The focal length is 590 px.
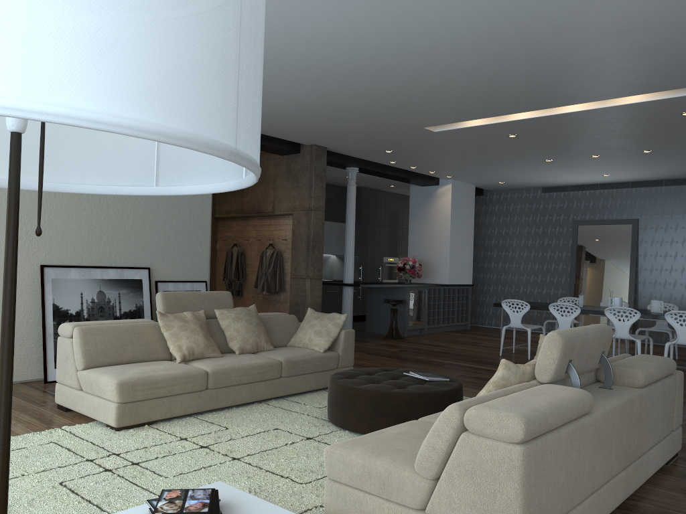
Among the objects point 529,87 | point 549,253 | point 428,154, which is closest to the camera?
point 529,87

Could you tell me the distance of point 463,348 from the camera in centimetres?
931

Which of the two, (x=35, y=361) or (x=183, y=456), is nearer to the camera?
(x=183, y=456)

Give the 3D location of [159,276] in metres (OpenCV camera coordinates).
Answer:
(-2.11, 0.23, 6.82)

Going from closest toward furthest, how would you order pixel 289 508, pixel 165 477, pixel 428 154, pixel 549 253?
pixel 289 508 < pixel 165 477 < pixel 428 154 < pixel 549 253

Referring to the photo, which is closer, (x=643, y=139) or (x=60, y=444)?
(x=60, y=444)

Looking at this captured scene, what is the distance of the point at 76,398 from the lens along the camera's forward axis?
4515 millimetres

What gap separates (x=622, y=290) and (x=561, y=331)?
359 inches

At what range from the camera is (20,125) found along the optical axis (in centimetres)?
84

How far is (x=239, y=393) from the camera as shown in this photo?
4929 mm

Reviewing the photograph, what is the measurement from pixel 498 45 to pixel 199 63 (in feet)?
14.6

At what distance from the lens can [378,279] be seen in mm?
13599

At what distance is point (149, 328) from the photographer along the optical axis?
16.4 feet

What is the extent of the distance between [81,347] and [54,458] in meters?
1.12

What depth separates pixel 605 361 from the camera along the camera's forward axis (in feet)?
11.0

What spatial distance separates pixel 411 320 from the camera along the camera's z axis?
1074cm

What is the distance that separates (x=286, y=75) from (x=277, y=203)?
3.74 metres

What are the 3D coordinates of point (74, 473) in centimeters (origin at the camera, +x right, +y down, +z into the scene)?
(-150, 121, 331)

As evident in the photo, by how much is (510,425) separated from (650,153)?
7675 mm

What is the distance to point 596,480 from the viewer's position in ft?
9.06

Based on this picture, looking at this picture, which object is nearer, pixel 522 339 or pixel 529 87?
pixel 529 87

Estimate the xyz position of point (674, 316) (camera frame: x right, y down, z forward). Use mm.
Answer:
(3988, 714, 7151)

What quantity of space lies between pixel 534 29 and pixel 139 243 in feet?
15.0
